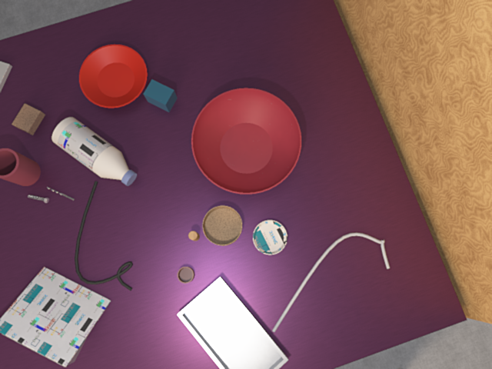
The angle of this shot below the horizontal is 79 deg.
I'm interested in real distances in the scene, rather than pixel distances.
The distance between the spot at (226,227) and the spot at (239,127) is 8.1 inches.
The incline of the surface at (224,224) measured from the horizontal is 0 deg.
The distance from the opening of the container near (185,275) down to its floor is 0.7 inches.
